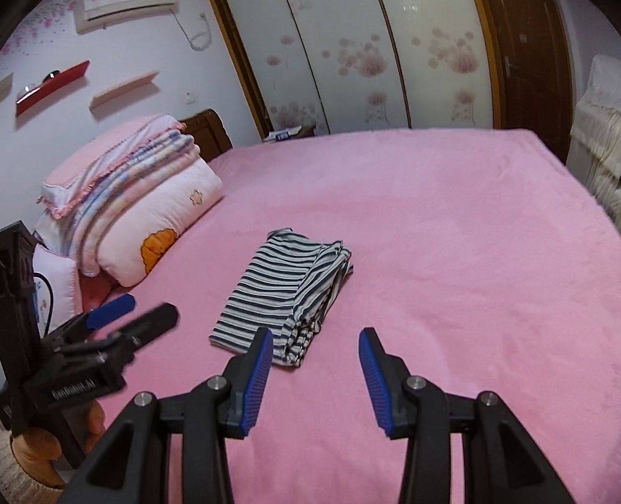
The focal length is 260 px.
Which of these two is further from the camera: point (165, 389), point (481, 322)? Point (165, 389).
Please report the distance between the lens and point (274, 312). 452 millimetres.
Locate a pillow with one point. (146, 213)
